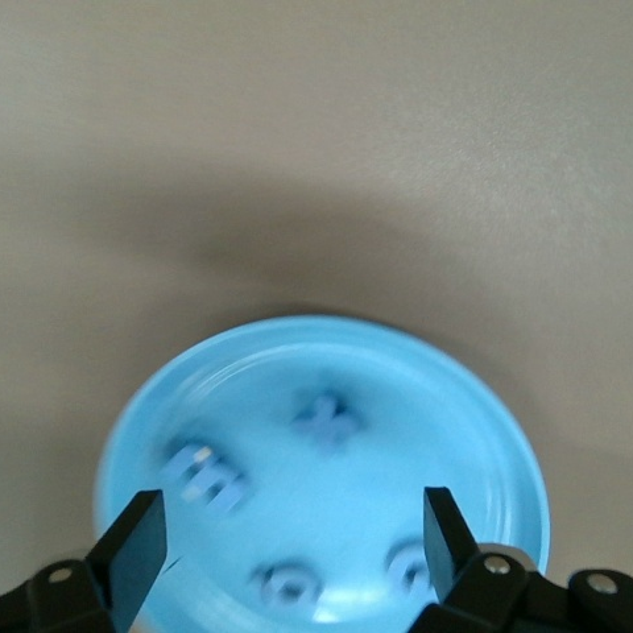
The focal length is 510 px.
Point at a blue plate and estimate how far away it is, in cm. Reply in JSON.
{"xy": [293, 438], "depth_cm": 23.7}
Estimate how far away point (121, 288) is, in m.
0.23
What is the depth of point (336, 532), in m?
0.24
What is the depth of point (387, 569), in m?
0.24
